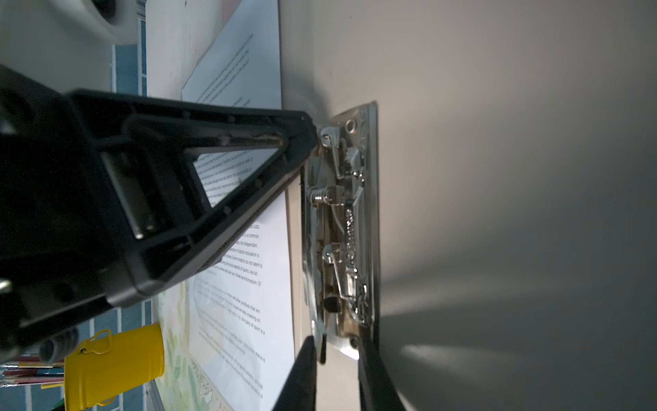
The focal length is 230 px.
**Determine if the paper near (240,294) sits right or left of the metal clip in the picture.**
left

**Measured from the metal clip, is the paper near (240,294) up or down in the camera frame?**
down

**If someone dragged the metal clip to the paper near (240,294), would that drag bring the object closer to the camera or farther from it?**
farther

